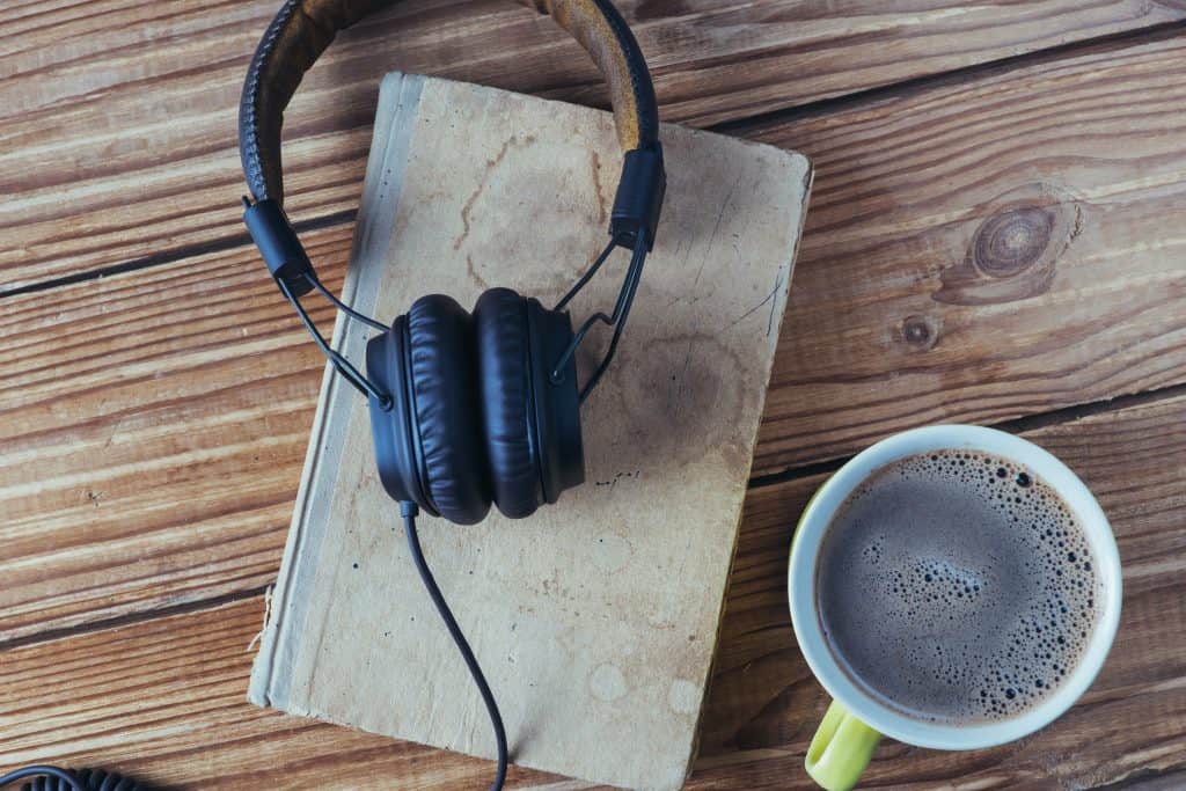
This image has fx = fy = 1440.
Which is further into the scene, pixel (923, 161) or the headphone ear cup seen at (509, 400)? Return JSON.
Answer: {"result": "pixel (923, 161)"}
The headband slider seen at (638, 197) is how far from the camera, in centimeters? Return JSON.
Answer: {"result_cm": 41.8}
Find the distance between the white mug rim and the camera. [centimeters] Return JSON.
Answer: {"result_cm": 41.9}
Distance, pixel (380, 613) to pixel (923, 161), in centimeters? Return JSON.
Answer: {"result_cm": 23.0}
How far is pixel (244, 345) from where the picture was taken, in centimeters? Return JSON.
Answer: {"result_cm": 47.6}
Estimate the distance from the camera to pixel (1185, 163). [centimeters] Return JSON.
Answer: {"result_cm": 47.8}
